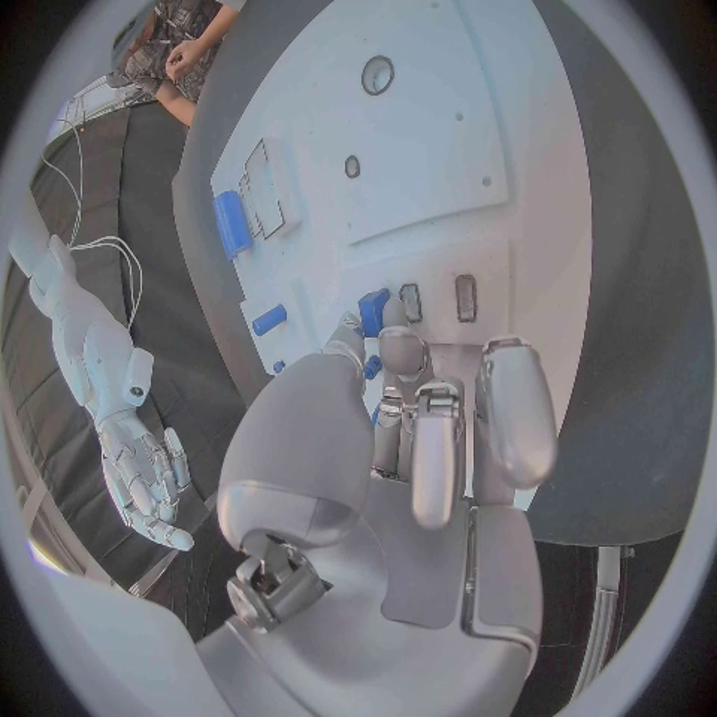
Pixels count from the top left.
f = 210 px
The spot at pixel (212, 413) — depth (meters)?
about 0.928 meters
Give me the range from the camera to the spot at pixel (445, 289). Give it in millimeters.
about 115 millimeters
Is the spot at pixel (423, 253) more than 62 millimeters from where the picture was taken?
yep
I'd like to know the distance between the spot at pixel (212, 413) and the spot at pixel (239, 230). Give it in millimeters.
about 1054 millimeters
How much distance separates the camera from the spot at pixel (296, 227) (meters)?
about 0.171 meters
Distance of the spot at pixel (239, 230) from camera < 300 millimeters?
yep
